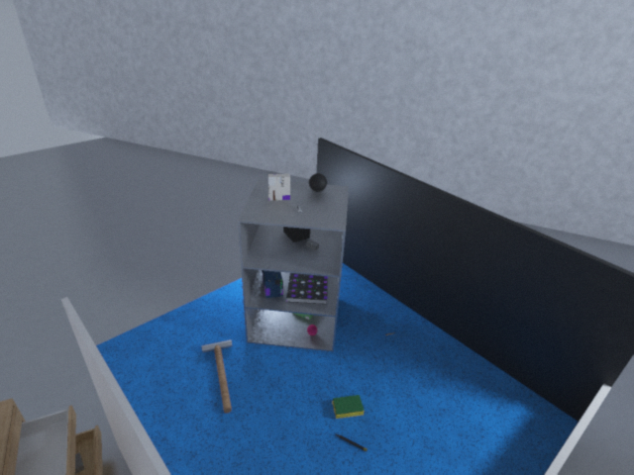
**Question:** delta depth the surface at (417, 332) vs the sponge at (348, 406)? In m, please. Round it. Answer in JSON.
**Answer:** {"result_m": 0.3}

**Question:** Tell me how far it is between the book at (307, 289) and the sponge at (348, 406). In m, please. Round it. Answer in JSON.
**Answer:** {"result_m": 0.4}

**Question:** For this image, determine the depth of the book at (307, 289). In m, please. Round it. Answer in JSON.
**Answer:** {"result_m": 1.6}

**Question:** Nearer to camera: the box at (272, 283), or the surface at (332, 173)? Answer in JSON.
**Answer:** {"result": "box at (272, 283)"}

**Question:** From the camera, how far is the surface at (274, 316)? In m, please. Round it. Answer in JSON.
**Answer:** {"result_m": 1.8}

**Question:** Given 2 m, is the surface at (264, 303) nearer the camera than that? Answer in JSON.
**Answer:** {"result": true}

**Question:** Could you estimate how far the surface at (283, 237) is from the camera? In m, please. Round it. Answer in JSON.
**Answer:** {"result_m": 1.6}

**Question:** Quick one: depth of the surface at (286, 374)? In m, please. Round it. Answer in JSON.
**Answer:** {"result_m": 1.5}

